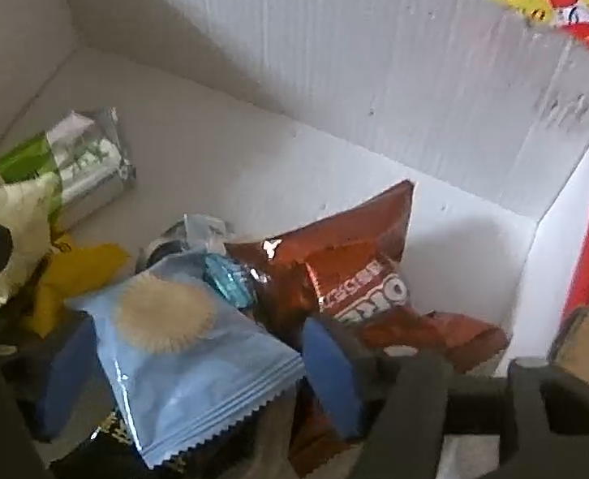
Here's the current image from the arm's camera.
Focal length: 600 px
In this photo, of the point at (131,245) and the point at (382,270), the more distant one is the point at (131,245).
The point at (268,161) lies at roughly 27.6 cm from the camera.
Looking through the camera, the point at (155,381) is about 18.3 cm away.
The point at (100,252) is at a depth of 22.9 cm.
